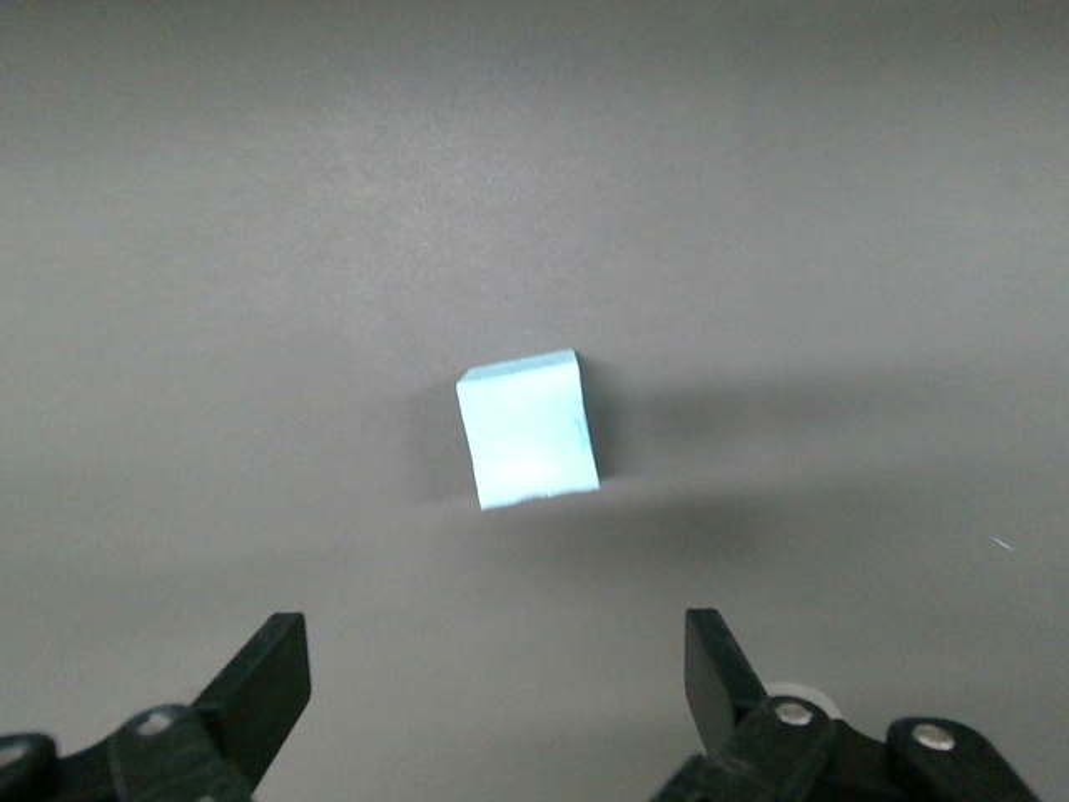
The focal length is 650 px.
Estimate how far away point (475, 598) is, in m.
0.377
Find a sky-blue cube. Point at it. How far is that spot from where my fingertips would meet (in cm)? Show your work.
Where the fingertips would meet: at (499, 653), depth ≈ 16.4 cm
Sky-blue cube: at (521, 405), depth ≈ 30.6 cm
Forward = object depth - fingertip depth = 30.6 - 16.4 = 14.2 cm
Right of the fingertips ≈ 0.2 cm
Down from the fingertips ≈ -6.4 cm
Total distance = √(forward² + right² + down²) = √(14.2² + 0.2² + (-6.4)²) = 15.6 cm
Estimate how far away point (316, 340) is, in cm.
35.5
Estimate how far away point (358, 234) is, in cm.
34.4
